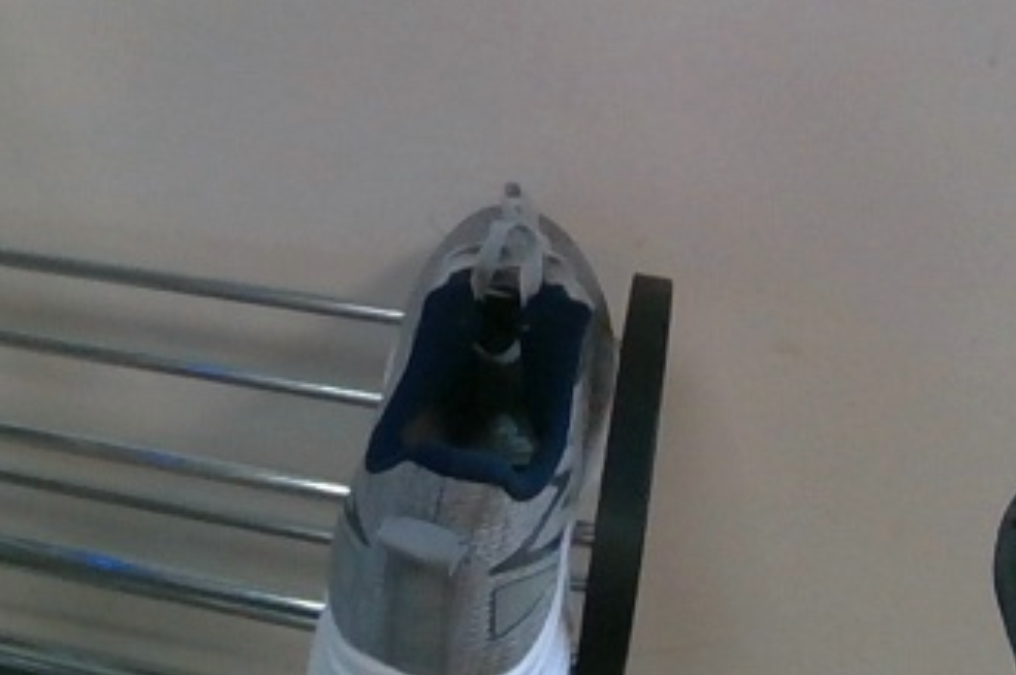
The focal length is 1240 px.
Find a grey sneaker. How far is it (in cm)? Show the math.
Location: (441, 633)
Edges: (364, 466), (573, 508)
Span in pixels = √((573 − 364)² + (508 − 466)²) = 213 px
Real span ≈ 7.0 cm
Distance from the camera = focal length × real span / span in pixels = 1240 × 7.0 / 213 = 40.8 cm
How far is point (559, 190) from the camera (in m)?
0.588
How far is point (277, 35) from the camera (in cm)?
57.8
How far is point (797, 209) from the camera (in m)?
0.568
